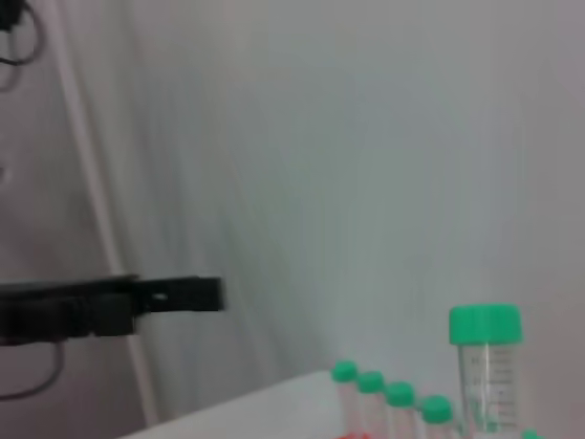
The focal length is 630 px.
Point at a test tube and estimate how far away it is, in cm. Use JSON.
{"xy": [343, 374], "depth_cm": 52.9}
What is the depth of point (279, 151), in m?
0.88
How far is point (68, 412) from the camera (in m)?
1.90
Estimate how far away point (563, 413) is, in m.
0.55
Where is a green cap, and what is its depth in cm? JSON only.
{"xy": [436, 408], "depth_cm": 43.1}
